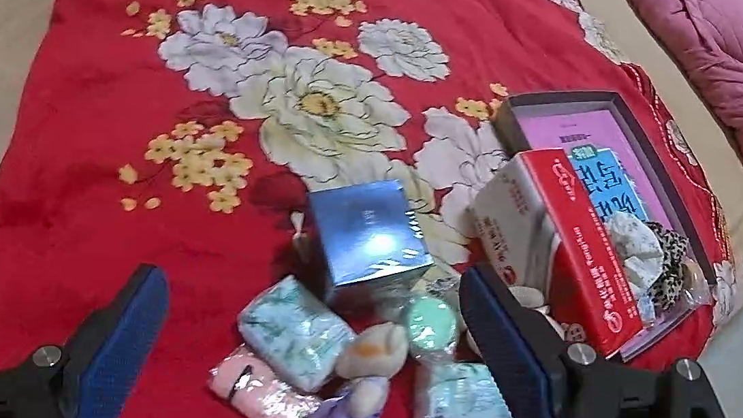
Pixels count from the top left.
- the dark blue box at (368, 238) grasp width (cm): 7.9
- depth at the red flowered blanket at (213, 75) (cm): 43.7
